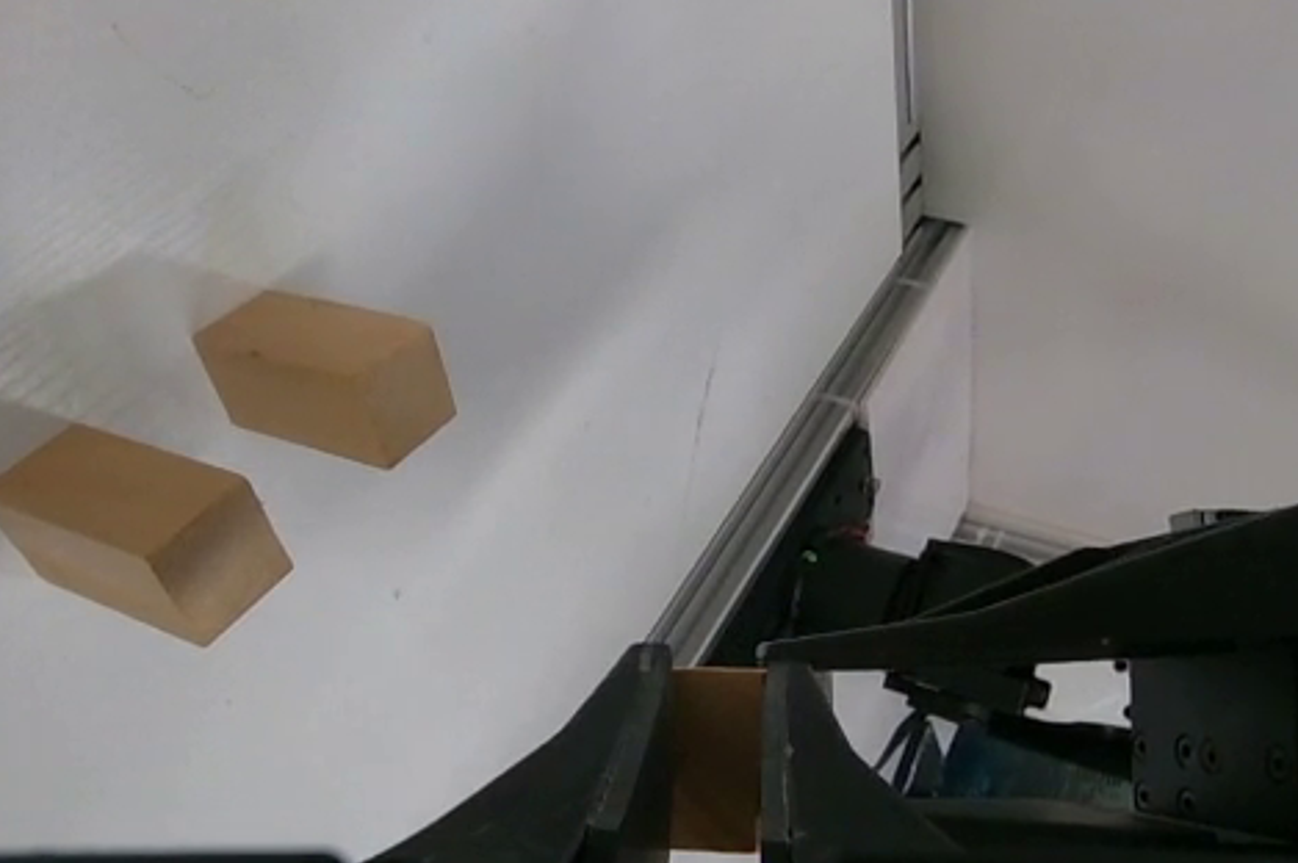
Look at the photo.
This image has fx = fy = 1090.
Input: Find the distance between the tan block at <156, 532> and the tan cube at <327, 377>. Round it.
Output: 5 centimetres
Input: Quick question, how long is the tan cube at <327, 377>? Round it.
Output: 6 centimetres
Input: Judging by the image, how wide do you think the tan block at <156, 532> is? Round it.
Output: 3 centimetres
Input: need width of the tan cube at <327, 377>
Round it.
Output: 3 centimetres
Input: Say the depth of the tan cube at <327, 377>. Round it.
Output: 23 centimetres
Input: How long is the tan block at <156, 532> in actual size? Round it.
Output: 6 centimetres
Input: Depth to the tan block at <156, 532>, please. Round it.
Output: 19 centimetres
